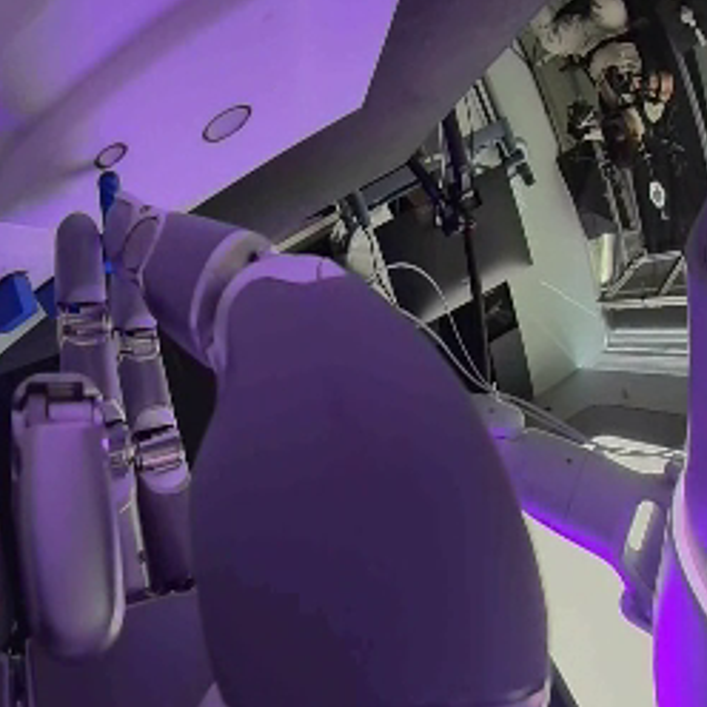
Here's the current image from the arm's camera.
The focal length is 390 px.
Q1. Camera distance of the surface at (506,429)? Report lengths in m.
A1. 0.492 m.

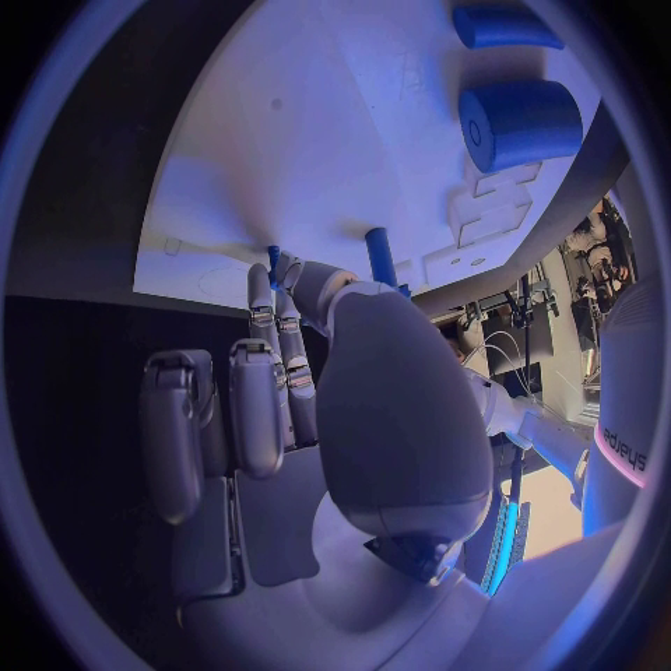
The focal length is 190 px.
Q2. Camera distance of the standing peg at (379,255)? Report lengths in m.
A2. 0.123 m.

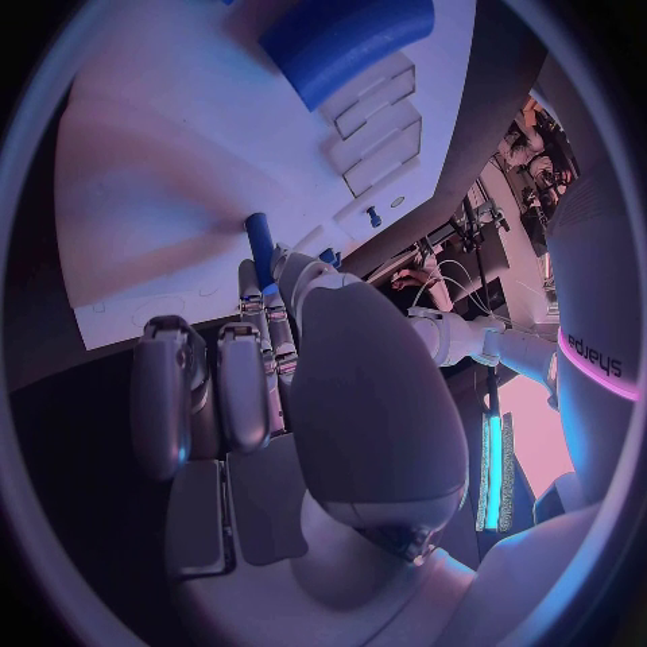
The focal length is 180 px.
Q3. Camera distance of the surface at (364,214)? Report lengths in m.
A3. 0.206 m.

